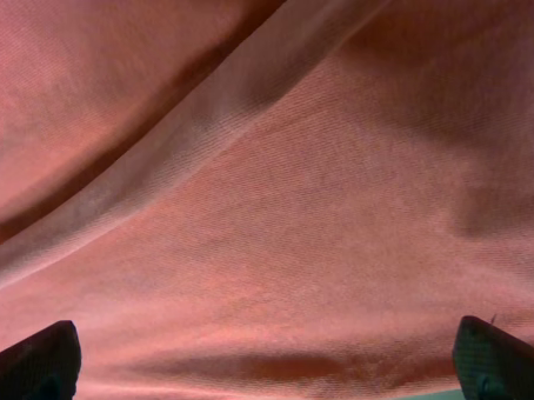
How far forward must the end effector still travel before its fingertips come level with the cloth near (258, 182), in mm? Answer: 54 millimeters
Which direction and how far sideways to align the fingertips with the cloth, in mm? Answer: 2 millimeters left
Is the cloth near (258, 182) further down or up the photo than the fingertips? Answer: up
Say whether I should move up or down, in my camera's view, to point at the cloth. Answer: up
